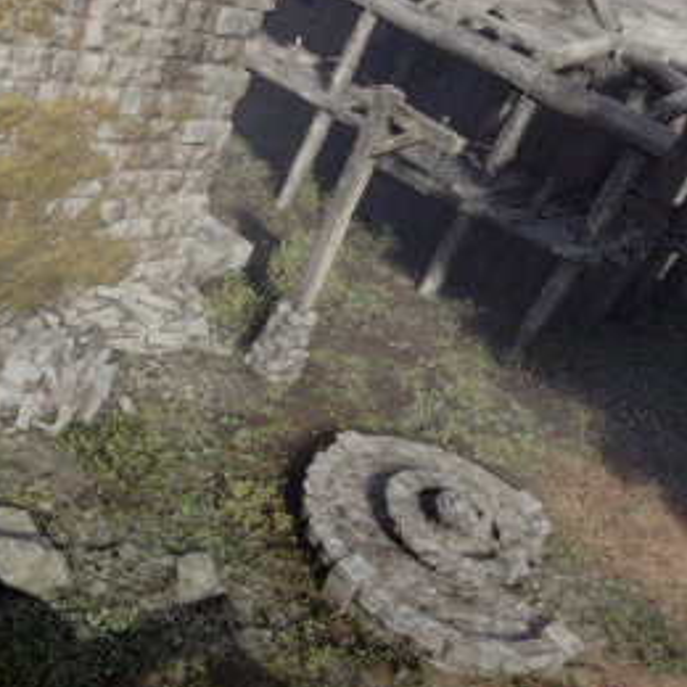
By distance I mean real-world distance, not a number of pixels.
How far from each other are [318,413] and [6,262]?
5.49 m

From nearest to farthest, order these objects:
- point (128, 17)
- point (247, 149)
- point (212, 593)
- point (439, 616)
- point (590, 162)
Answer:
1. point (212, 593)
2. point (439, 616)
3. point (128, 17)
4. point (590, 162)
5. point (247, 149)

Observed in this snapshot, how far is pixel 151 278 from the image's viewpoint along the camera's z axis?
14.8 metres

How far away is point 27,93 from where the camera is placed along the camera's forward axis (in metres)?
10.9

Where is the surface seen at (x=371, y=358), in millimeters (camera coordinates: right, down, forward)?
(419, 351, 16393)

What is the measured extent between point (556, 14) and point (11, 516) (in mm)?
15523

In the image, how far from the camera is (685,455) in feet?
55.6

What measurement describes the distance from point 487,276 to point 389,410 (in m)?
7.30

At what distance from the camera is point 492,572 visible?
35.9 ft

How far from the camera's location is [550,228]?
18352mm

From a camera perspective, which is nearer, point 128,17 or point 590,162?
point 128,17

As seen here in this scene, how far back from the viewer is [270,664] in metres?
9.09

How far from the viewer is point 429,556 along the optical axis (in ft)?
35.1

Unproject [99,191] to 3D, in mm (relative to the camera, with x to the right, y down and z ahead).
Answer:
(-3753, -2277, 12773)

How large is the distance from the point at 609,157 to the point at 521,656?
1455 centimetres

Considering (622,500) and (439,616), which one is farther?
(622,500)

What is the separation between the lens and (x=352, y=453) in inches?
488

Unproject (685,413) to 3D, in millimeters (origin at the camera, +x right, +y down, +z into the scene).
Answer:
(6806, 1594, 18971)

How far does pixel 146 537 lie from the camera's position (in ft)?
33.1

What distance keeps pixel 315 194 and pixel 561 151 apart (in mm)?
5503

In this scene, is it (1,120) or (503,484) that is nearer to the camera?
(1,120)

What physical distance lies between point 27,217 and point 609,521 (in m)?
10.2

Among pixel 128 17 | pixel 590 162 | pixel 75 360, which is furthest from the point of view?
pixel 590 162
